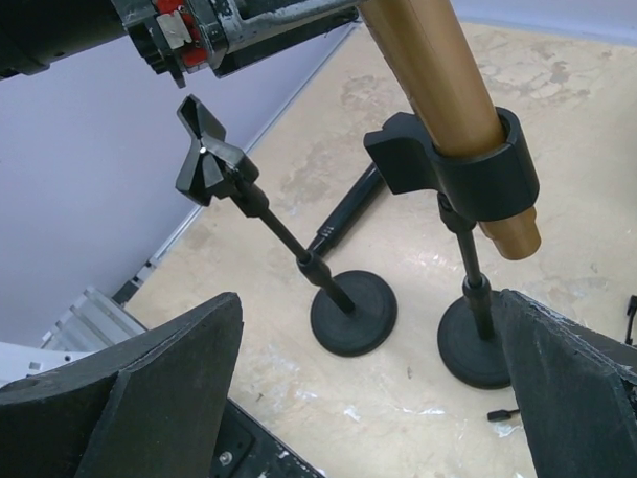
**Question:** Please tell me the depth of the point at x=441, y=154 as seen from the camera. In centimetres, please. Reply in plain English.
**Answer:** The range from the camera to the point at x=441, y=154 is 21.6 cm.

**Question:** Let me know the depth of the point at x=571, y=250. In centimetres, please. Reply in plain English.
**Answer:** In camera coordinates, the point at x=571, y=250 has a depth of 49.3 cm.

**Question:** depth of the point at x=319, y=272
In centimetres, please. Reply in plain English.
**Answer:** The z-distance from the camera to the point at x=319, y=272 is 46.1 cm.

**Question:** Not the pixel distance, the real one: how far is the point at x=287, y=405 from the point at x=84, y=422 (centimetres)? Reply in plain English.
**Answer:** In the real scene, the point at x=287, y=405 and the point at x=84, y=422 are separated by 49.3 cm, point to point.

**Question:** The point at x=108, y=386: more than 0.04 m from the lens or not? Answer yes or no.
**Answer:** Yes

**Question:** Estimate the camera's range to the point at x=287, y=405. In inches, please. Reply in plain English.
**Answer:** Along the camera's viewing axis, the point at x=287, y=405 is 21.1 in out.

